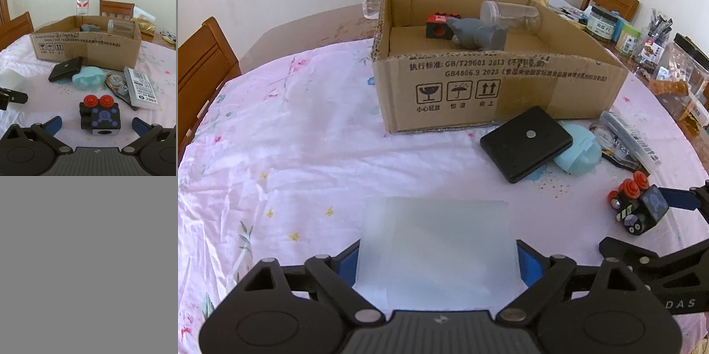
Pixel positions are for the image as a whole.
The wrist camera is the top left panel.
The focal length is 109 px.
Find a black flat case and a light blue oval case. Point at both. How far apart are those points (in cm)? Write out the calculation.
Black flat case: at (66, 69), depth ≈ 19.0 cm
Light blue oval case: at (87, 79), depth ≈ 17.9 cm
Difference in the image plane ≈ 4.6 cm
Depth difference = 19.0 − 17.9 = 1.1 cm
Straight-line distance = √(difference in the image plane² + depth difference²) = √(4.6² + 1.1²) = 4.7 cm
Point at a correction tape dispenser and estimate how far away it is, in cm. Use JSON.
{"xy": [115, 83], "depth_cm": 18.7}
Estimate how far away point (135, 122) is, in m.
0.125
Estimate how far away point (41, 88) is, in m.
0.190
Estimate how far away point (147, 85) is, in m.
0.179
